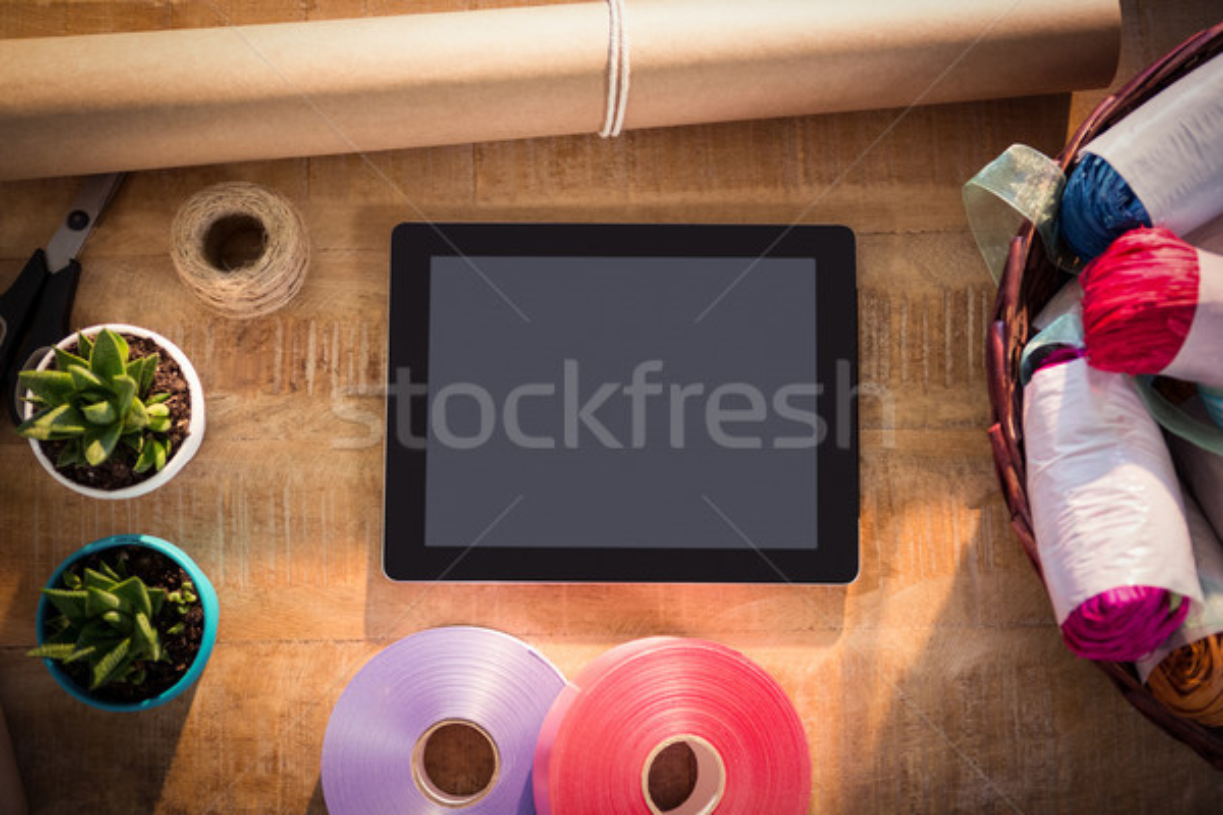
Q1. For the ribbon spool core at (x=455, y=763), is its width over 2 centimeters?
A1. yes

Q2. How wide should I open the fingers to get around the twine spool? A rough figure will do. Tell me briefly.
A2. The span of the twine spool from edge to edge is 7 centimeters.

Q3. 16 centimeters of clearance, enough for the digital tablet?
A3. no

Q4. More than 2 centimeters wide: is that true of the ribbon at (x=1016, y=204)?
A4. yes

